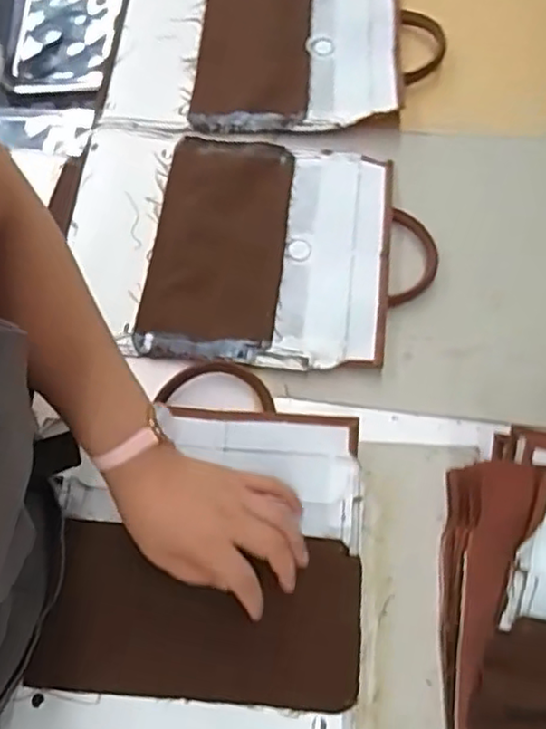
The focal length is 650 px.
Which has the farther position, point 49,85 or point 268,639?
point 49,85

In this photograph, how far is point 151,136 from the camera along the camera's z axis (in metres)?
0.677

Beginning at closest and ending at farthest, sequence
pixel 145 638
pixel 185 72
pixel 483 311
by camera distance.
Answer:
pixel 145 638
pixel 483 311
pixel 185 72

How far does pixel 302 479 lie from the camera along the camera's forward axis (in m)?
0.512

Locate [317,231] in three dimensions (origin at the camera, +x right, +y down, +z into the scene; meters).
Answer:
(0.041, -0.124, 0.619)

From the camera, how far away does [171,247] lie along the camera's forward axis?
0.631m

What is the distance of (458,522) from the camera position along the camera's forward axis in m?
0.486

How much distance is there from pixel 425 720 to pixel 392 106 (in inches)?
21.80

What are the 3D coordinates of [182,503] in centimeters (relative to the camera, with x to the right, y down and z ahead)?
(-6.2, 9.5, 43.5)

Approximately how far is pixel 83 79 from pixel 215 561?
0.970 metres

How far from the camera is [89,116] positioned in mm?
1049

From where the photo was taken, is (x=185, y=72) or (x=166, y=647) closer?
(x=166, y=647)

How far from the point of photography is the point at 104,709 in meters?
0.445

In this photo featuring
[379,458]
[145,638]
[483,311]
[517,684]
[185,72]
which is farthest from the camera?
[185,72]

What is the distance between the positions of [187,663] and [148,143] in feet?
1.626

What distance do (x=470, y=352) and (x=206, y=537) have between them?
290mm

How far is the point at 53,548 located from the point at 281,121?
18.84 inches

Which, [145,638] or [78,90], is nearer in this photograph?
[145,638]

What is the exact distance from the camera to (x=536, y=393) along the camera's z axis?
56.3 cm

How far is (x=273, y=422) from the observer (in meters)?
0.529

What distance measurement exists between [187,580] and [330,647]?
116 mm

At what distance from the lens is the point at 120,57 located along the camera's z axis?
72.6 cm

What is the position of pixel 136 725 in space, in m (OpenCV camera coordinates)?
(-0.097, 0.255, 0.442)
